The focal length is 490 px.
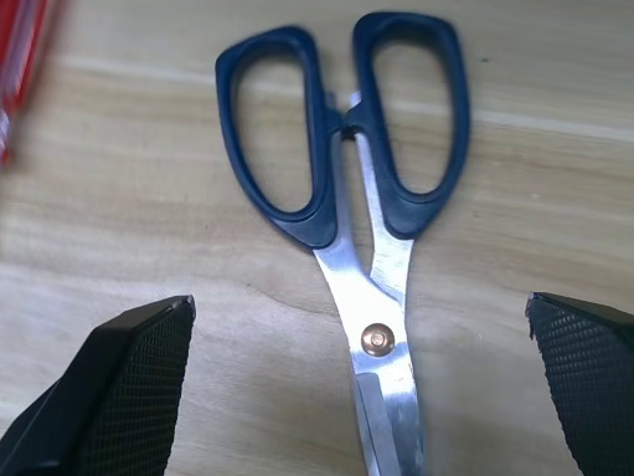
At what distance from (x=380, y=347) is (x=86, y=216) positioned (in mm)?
108

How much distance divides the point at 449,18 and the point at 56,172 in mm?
151

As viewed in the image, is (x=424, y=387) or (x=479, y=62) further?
(x=479, y=62)

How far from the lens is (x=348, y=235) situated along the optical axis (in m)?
0.157

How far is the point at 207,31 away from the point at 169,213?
0.073m

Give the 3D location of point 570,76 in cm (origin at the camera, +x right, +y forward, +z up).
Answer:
(8.8, 17.1, 5.6)

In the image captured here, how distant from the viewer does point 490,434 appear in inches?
5.41

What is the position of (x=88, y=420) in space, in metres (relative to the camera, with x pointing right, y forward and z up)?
(-0.029, 0.061, -0.023)

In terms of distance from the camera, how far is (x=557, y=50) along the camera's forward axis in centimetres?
17.4

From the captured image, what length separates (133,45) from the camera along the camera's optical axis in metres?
0.189

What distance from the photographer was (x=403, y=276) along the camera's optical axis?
0.153m

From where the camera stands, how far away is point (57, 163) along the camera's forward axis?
0.176 meters

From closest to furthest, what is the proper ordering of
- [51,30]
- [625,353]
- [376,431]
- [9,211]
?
[625,353] → [376,431] → [9,211] → [51,30]

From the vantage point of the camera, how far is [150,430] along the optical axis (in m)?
0.076

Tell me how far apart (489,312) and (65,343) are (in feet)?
0.442

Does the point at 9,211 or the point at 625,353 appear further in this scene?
the point at 9,211

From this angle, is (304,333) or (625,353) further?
(304,333)

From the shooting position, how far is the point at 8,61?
17.4cm

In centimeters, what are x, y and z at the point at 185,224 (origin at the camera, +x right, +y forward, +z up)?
(-4.4, 16.5, 0.4)

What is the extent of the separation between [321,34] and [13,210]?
12.6cm

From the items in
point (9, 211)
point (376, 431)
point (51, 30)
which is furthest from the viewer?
point (51, 30)

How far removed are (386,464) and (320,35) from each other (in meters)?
0.147

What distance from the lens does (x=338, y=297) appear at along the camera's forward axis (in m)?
0.152
